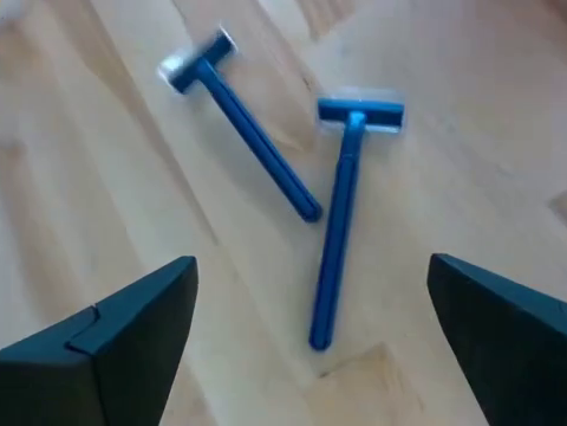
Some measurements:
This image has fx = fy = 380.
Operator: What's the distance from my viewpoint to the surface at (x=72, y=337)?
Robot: 0.063 m
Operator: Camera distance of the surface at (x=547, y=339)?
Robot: 0.065 m
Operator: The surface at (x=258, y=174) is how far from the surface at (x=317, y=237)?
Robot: 0.045 m
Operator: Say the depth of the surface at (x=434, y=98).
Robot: 0.178 m
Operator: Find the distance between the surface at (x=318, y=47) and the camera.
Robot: 0.201 m
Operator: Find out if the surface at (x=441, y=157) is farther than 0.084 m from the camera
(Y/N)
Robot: Y
